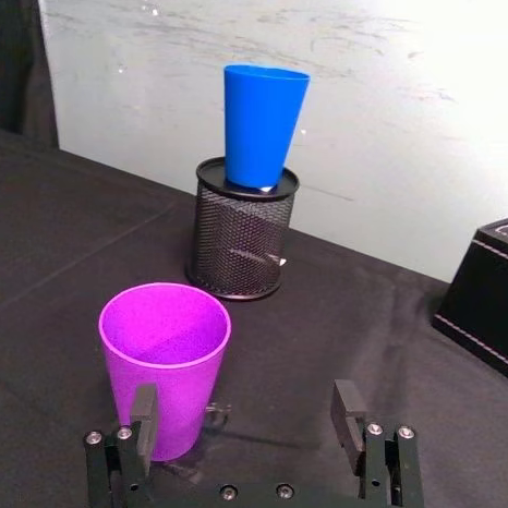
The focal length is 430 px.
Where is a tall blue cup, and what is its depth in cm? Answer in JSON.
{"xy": [264, 98], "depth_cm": 29.3}
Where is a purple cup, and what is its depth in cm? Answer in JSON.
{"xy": [162, 330], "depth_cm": 24.5}
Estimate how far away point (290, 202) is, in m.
0.34
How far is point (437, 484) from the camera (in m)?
0.24
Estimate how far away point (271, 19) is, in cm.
67.1
